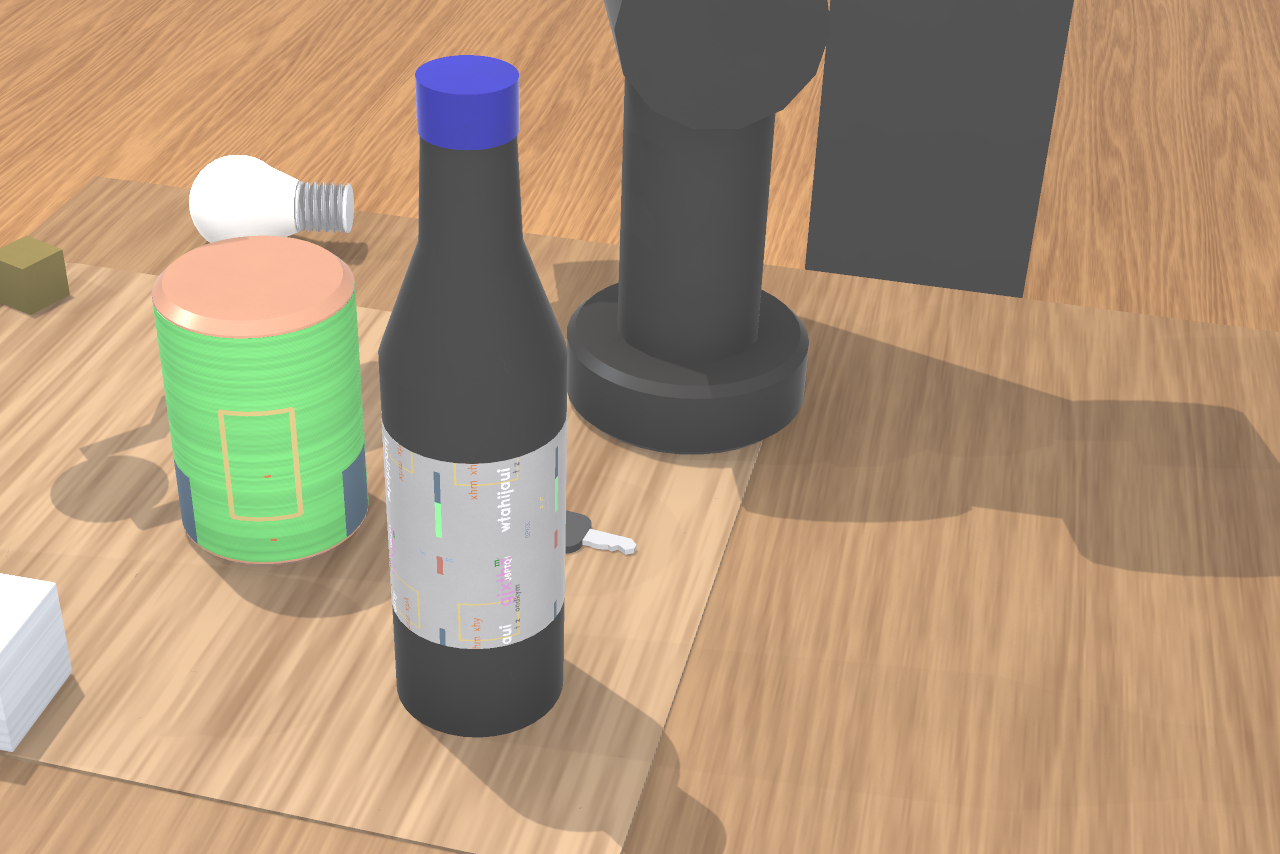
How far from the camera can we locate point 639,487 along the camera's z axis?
74.3 centimetres

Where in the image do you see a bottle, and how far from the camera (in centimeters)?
(474, 426), 54.3 centimeters

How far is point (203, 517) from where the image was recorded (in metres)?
0.68

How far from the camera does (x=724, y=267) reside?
0.74m

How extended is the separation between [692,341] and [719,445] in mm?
46

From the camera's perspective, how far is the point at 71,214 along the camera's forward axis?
938 mm

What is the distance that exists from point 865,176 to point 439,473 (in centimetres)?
141.6

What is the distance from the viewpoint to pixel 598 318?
2.593ft

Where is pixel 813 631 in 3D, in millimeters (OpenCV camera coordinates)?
(66, 77, 670)

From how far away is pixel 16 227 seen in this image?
2592 mm

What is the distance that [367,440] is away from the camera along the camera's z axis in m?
0.77

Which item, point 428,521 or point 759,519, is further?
point 759,519

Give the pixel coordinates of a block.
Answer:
[32,275]

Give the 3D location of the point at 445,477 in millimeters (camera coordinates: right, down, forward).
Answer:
(-61, 16, 555)

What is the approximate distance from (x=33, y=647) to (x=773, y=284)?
16.90 inches

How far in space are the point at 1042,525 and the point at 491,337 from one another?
29.7 cm

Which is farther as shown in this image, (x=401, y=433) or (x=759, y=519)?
(x=759, y=519)

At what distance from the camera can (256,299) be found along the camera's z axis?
0.64 metres

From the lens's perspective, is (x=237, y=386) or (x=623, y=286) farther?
(x=623, y=286)
